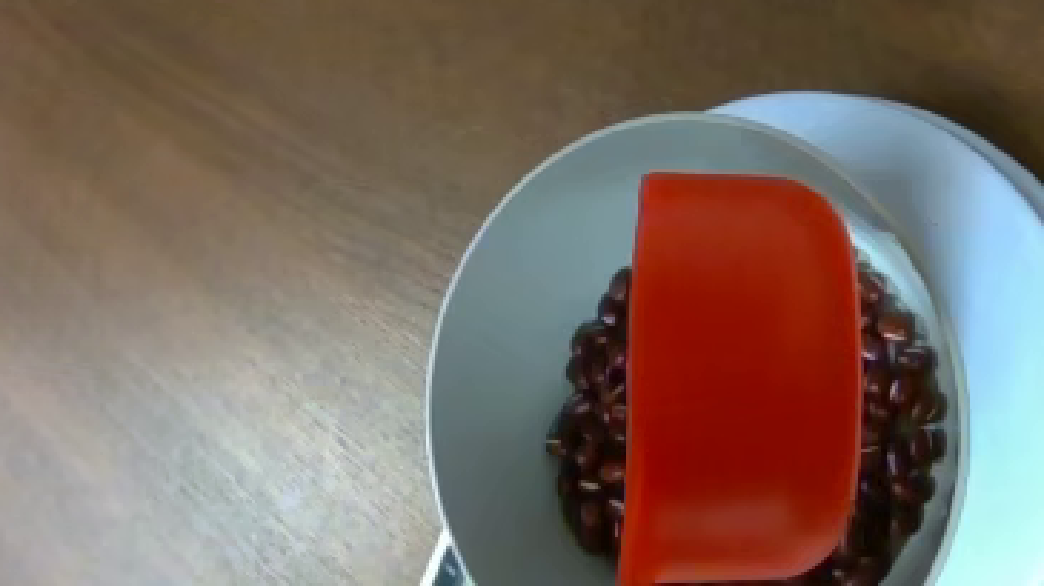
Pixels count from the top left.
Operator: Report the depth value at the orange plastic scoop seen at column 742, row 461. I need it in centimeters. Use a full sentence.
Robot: From the viewpoint of this photo, the orange plastic scoop seen at column 742, row 461 is 12.4cm away.
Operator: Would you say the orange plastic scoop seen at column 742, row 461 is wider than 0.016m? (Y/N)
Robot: Y
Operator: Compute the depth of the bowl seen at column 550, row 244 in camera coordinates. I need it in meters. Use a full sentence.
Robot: The depth of the bowl seen at column 550, row 244 is 0.217m.
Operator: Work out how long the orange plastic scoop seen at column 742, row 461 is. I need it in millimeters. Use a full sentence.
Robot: The real-world length of the orange plastic scoop seen at column 742, row 461 comes to approximately 58mm.
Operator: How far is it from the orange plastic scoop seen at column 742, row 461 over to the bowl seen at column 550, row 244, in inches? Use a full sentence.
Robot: The bowl seen at column 550, row 244 lies at a distance from the orange plastic scoop seen at column 742, row 461 of about 4.2in.
